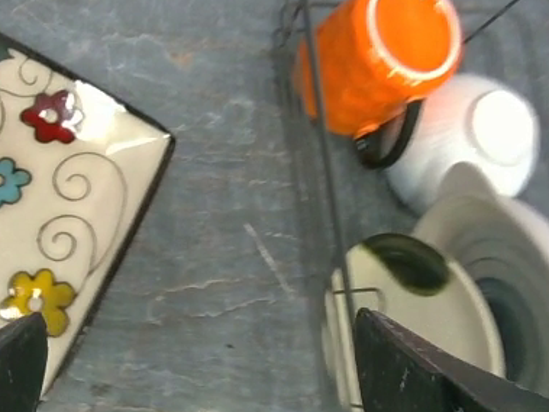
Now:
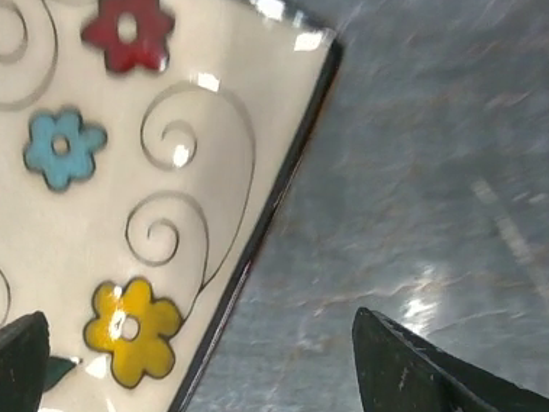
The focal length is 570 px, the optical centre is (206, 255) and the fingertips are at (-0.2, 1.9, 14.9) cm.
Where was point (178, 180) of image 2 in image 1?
[76, 208]
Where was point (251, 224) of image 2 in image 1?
[121, 238]
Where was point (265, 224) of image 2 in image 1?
[129, 240]
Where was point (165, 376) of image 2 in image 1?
[61, 334]
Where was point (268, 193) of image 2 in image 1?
[132, 220]
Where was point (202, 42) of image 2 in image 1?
[97, 130]
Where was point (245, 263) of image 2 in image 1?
[117, 262]
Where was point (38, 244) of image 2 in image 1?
out of view
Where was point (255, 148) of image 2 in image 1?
[126, 193]
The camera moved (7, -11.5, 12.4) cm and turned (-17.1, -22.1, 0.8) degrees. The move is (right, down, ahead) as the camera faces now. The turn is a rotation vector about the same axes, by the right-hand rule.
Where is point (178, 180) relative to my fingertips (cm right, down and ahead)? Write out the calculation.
In image 1: (76, 208)
Lens distortion: small
Corrected for the turn = (76, 208) rotated by (17.1, 22.1, -0.8) degrees = (297, 27)
Shift in y = 27 - 180 = -153 px
Pixels from centre = 27 - 255 = -228 px
Depth = (focal length · move down - pixels from centre · move ahead) / shift = (570 · (-11.5) - (-228) · 12.4) / (-153) = (-6555 - (-2827.2)) / (-153) = -3727.8 / (-153) = 24.4 cm
Right of the camera = (x - centre x) · depth / focal length = (178 - 206) · 24.4 / 570 = -1.2 cm
Down from the camera = (y - centre y) · depth / focal length = (180 - 255) · 24.4 / 570 = -3.2 cm
From the fingertips = (right, down, depth) - fingertips = (-1.2, -3.2, 24.4) - (-0.2, 1.9, 14.9) = (-1.0, -5.1, 9.5) cm
Between the fingers? no
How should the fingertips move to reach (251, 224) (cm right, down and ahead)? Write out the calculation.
In image 1: (121, 238)
Lens distortion: small
Corrected for the turn = (121, 238) rotated by (17.1, 22.1, -0.8) degrees = (346, 56)
Shift in y = 56 - 224 = -168 px
Pixels from centre = 56 - 255 = -199 px
Depth = (focal length · move down - pixels from centre · move ahead) / shift = (570 · (-11.5) - (-199) · 12.4) / (-168) = (-6555 - (-2467.6)) / (-168) = -4087.4 / (-168) = 24.3 cm
Right of the camera = (x - centre x) · depth / focal length = (251 - 206) · 24.3 / 570 = 1.9 cm
Down from the camera = (y - centre y) · depth / focal length = (224 - 255) · 24.3 / 570 = -1.3 cm
From the fingertips = (right, down, depth) - fingertips = (1.9, -1.3, 24.3) - (-0.2, 1.9, 14.9) = (2.1, -3.2, 9.4) cm
Between the fingers? no
